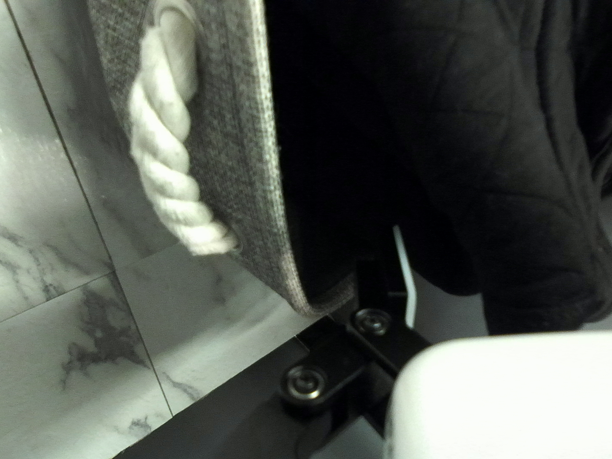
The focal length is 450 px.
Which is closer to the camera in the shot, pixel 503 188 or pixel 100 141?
pixel 503 188

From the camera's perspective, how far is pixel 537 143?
0.403ft

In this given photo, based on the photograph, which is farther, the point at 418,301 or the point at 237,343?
the point at 418,301

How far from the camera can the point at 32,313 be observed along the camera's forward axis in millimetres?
240

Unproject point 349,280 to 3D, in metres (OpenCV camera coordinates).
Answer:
(0.020, 0.023, 0.203)

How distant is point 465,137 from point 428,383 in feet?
0.25

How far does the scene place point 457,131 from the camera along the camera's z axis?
0.399 feet

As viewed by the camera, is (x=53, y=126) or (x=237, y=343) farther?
(x=237, y=343)

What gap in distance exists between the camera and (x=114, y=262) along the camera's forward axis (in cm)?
25.6

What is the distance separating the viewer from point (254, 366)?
39.5 cm

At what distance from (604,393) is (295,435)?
0.05m

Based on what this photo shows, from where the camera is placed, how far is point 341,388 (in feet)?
0.31

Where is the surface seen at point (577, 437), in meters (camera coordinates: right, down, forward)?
(0.038, 0.029, 0.060)

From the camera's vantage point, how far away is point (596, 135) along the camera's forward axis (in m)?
0.17

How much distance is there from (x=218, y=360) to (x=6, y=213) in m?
0.20

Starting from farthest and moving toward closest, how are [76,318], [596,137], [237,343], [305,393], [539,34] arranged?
[237,343], [76,318], [596,137], [539,34], [305,393]

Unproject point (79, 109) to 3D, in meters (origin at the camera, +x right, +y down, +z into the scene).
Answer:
(-0.102, -0.054, 0.207)

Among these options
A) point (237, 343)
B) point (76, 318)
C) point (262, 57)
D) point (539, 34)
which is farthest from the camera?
point (237, 343)

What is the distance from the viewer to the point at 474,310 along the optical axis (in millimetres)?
469

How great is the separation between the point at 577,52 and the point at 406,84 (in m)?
0.09

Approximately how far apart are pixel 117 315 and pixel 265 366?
16.4cm

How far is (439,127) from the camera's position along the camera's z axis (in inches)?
4.84

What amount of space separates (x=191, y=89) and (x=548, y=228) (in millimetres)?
112
